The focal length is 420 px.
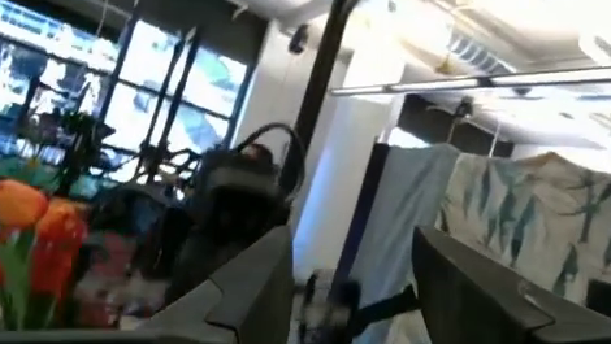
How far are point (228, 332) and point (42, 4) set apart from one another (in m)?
4.744

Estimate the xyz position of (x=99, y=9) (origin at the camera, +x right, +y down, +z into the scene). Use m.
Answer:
(-1.966, -1.551, 4.039)

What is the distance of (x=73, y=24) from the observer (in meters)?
3.948

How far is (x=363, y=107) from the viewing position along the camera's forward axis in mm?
4339

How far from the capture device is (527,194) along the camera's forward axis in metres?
2.242

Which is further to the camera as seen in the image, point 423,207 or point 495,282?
point 423,207

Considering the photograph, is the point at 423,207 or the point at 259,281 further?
the point at 423,207

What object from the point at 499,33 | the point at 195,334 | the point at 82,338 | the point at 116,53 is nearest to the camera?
the point at 82,338

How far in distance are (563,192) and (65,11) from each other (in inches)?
169.07

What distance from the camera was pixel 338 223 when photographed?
4141 mm

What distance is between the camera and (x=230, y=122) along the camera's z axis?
174.21 inches

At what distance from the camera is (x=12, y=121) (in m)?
3.711

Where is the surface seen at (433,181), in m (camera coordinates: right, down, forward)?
(0.863, 0.061, 2.816)

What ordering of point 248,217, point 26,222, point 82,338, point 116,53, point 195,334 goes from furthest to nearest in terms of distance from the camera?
point 116,53 → point 26,222 → point 248,217 → point 195,334 → point 82,338

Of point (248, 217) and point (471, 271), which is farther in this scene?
point (248, 217)

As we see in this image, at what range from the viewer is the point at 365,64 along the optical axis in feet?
13.262

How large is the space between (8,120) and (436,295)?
4.485 metres

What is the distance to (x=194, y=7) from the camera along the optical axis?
172.59 inches

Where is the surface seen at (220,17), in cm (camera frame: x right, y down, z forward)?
(-90.2, -164.2, 448.5)

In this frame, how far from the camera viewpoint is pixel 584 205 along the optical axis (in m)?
2.008

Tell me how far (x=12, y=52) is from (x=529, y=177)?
4.241 metres

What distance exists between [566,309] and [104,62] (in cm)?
454.9

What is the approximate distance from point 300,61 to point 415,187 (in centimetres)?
233.9
